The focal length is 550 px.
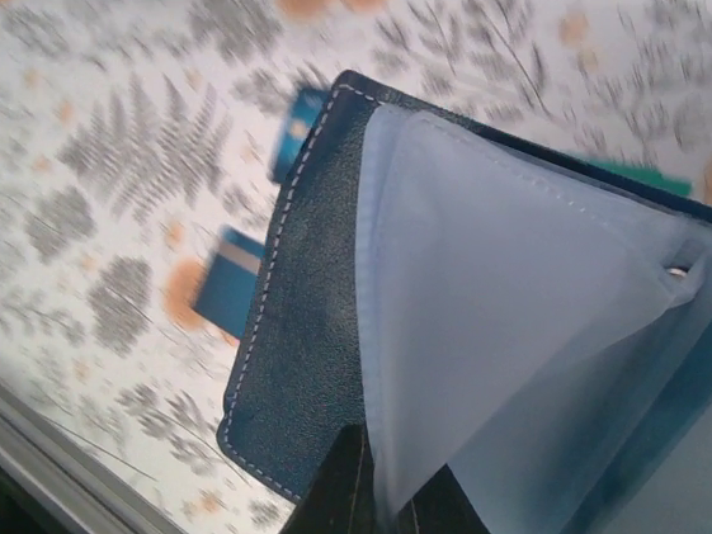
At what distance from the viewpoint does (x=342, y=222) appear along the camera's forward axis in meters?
0.12

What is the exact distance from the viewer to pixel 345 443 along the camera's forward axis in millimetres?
83

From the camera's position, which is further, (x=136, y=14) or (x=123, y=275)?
(x=136, y=14)

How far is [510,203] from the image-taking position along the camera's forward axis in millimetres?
97

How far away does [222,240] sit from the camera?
324 mm

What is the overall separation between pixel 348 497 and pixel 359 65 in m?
0.27

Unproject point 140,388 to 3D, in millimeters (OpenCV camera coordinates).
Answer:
(-132, 74, 339)

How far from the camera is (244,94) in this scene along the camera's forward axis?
33.2cm

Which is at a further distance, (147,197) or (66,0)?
(66,0)

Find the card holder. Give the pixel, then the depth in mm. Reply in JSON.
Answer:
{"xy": [315, 319], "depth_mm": 123}

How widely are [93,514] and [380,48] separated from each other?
32.4 cm

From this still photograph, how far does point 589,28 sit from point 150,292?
0.29 meters

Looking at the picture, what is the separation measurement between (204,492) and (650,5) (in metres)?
0.33

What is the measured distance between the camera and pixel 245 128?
328mm

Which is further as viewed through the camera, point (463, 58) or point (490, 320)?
point (463, 58)

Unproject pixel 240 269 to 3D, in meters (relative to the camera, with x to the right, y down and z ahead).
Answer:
(-0.066, 0.001, 0.315)

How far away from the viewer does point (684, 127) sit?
0.720 ft

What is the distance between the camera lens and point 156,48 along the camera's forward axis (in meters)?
0.37
